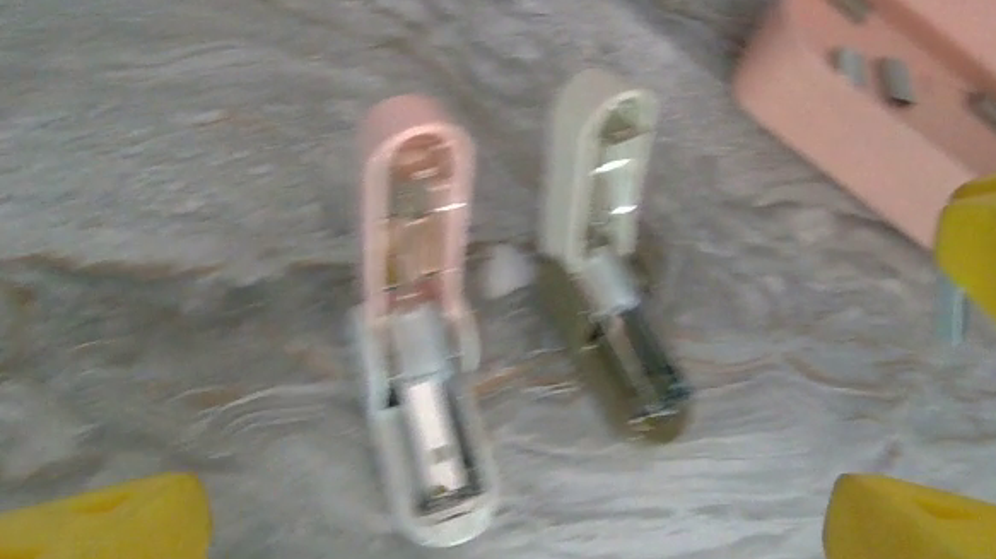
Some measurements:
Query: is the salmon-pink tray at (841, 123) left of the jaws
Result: no
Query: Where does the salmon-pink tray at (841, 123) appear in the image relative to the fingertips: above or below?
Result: Above.
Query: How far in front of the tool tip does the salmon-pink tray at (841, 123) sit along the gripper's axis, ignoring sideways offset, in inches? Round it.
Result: Approximately 7 in.
